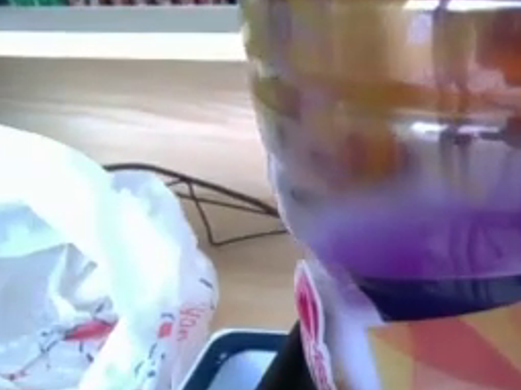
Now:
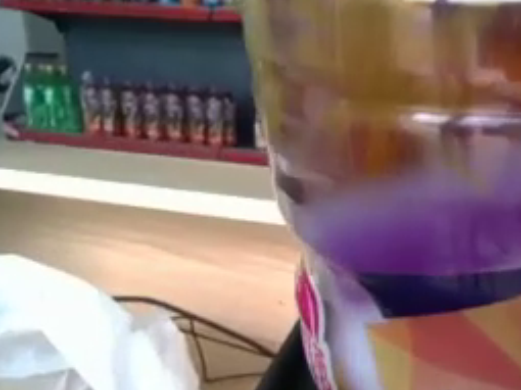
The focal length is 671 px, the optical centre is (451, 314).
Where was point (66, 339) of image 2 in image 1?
[56, 213]
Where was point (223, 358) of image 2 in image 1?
[229, 221]
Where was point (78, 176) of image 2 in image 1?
[39, 32]
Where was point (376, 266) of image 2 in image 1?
on the gripper
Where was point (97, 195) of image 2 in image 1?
[62, 51]
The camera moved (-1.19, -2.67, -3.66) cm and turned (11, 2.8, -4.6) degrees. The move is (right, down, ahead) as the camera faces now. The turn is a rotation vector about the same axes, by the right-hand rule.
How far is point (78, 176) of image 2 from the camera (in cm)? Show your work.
Same point in image 1: (39, 32)
Lens distortion: small
Without the rotation = (39, 32) rotated by (-11, -2.8, 4.6) degrees = (39, 136)
Parallax in y = 136 − 176 = -40 px
Pixels from centre = 136 − 314 = -178 px
Depth = (focal length × move down − pixels from centre × move ahead) / parallax = (671 × (-2.67) − (-178) × (-3.66)) / (-40) = (-1791.57 − 651.48) / (-40) = -2443.05 / (-40) = 61.1 cm
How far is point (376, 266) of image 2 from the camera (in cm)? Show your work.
Same point in image 1: it moves with the camera, so can't triangulate
Depth ≈ 6.7 cm
